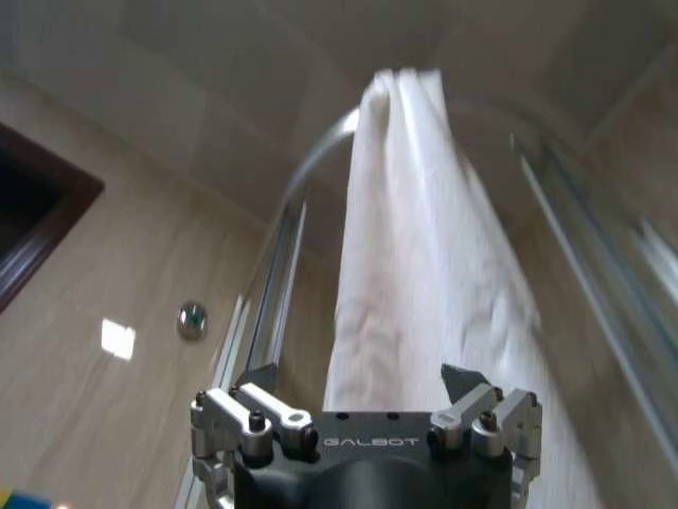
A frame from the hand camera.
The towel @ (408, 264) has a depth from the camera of 14.3 inches.
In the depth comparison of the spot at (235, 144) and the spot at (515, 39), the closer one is the spot at (515, 39).
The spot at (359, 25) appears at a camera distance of 42.0 inches.
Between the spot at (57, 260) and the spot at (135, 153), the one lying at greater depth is the spot at (135, 153).
